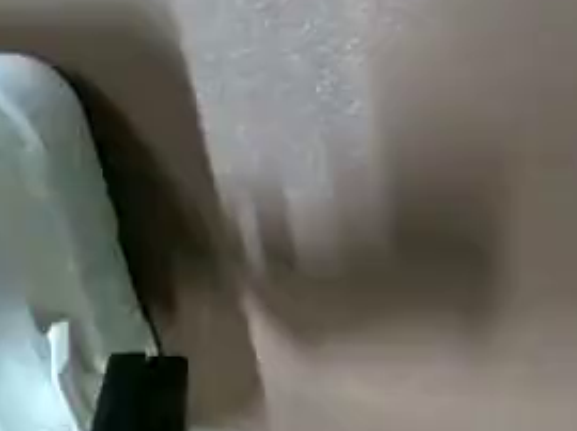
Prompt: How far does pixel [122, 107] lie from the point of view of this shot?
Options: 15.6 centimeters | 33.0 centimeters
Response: 15.6 centimeters

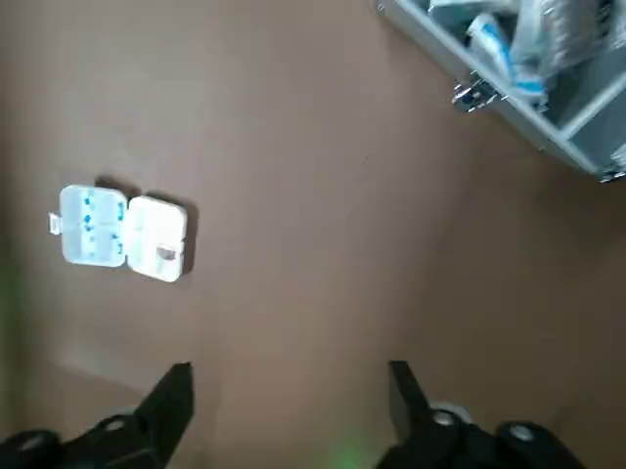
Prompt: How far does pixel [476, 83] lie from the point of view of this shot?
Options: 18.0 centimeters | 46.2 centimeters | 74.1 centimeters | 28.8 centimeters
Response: 28.8 centimeters

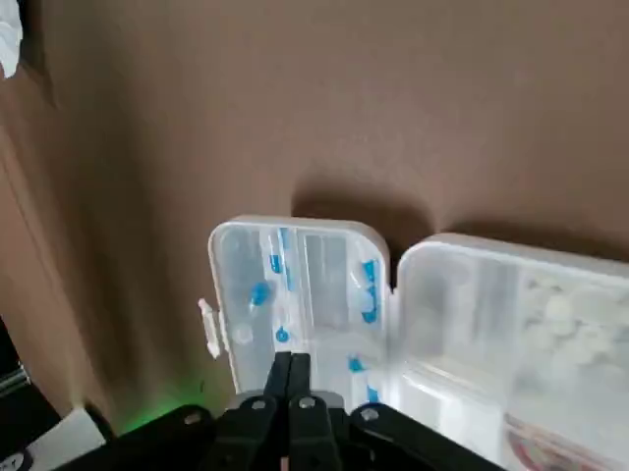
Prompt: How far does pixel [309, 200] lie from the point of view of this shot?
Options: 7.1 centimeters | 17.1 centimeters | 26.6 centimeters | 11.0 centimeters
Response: 17.1 centimeters

